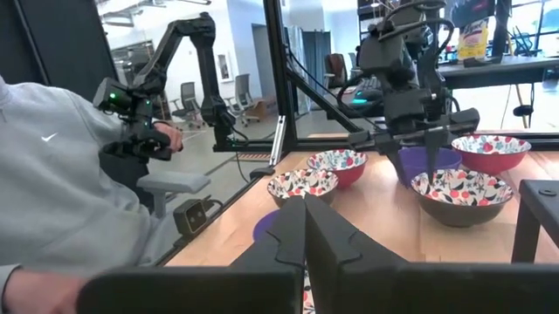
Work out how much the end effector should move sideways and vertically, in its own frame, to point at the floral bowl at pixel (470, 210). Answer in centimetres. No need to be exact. right by 23cm, down by 13cm
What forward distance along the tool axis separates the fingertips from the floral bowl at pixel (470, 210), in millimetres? roughly 214mm
